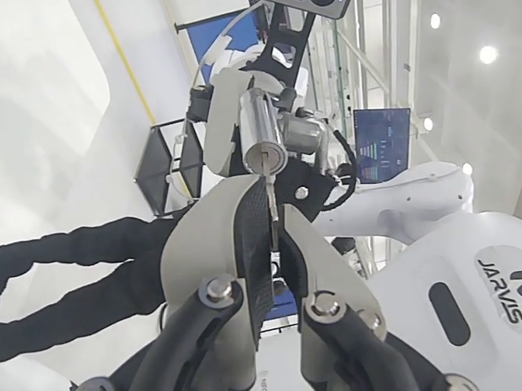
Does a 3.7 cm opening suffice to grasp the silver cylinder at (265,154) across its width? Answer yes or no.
yes

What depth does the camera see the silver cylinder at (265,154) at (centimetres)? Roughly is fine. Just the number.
16

